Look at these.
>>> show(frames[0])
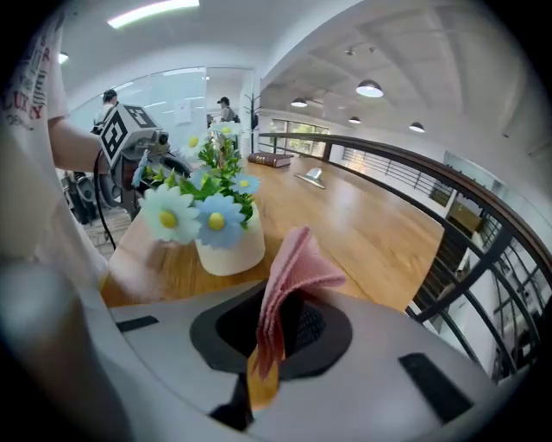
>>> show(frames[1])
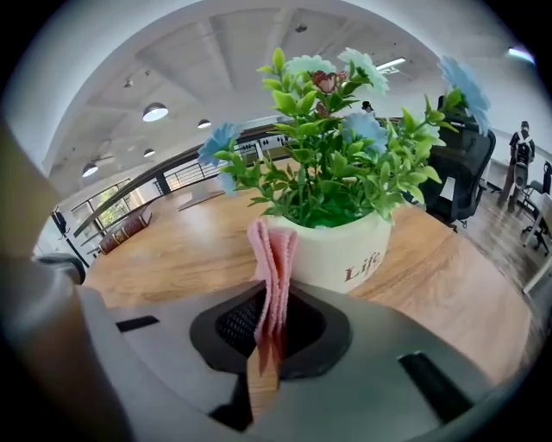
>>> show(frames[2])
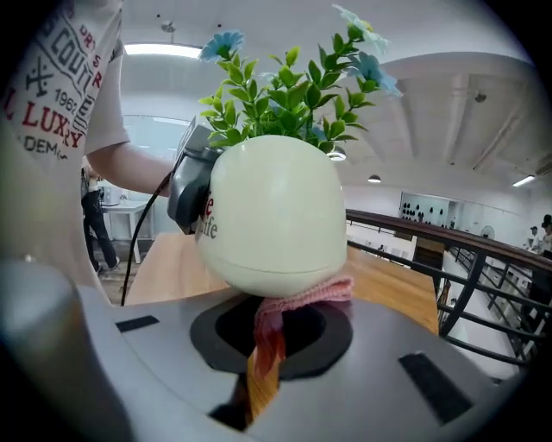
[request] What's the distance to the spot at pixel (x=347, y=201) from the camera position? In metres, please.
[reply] 6.257
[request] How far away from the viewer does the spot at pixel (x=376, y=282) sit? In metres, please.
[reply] 0.383
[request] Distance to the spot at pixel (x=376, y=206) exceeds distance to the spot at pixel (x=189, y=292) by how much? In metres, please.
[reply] 5.030
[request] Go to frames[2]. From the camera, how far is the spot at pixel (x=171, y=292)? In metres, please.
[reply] 0.252
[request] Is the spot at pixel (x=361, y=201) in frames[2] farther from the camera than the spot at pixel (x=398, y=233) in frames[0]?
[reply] yes
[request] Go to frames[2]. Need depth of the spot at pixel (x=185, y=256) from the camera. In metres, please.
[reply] 0.428
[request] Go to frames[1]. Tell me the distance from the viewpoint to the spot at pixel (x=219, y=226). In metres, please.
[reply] 0.253
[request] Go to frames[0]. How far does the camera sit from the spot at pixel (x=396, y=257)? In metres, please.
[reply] 0.207
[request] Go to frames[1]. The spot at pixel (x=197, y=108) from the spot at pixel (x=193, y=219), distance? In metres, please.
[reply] 6.575
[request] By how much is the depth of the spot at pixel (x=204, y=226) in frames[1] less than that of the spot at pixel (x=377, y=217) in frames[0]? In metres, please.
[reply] 0.061
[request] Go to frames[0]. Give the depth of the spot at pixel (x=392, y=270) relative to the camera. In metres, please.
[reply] 0.183
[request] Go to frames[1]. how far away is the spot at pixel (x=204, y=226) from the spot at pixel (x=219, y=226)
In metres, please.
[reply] 0.044
